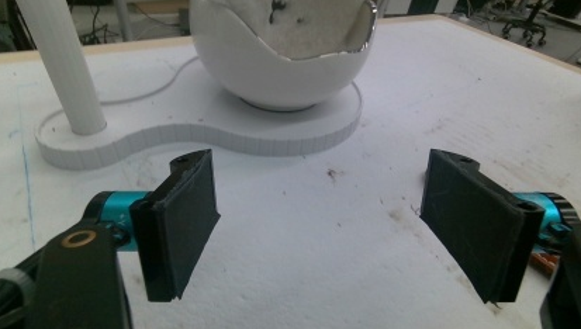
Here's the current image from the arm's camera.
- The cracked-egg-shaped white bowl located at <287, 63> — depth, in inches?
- 7.4 inches.
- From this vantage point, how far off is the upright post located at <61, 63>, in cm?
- 16.8 centimeters.
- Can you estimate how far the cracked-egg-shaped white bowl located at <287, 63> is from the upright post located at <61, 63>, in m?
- 0.126 meters.
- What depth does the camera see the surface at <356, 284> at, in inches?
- 6.2 inches.
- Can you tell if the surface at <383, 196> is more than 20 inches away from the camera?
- No.
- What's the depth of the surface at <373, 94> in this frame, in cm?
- 31.4 centimeters.
